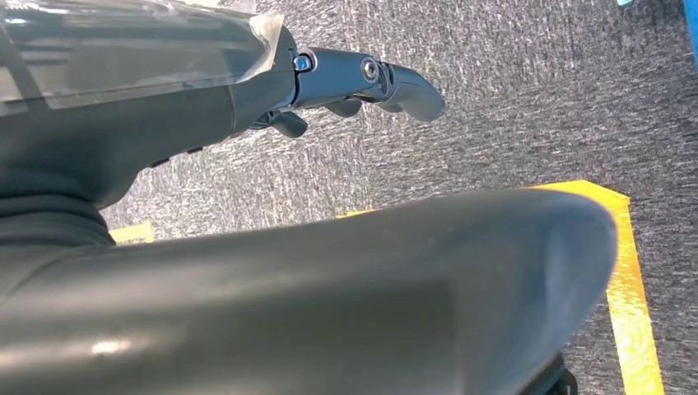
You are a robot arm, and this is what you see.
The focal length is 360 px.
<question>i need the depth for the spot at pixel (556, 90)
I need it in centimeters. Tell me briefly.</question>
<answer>The depth of the spot at pixel (556, 90) is 49.8 centimeters.</answer>
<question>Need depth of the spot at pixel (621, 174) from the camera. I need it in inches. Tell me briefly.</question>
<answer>The camera sees the spot at pixel (621, 174) at a depth of 18.5 inches.</answer>
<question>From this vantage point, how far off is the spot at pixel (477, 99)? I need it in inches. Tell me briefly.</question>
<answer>The camera sees the spot at pixel (477, 99) at a depth of 21.5 inches.</answer>
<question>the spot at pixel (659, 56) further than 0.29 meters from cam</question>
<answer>yes</answer>
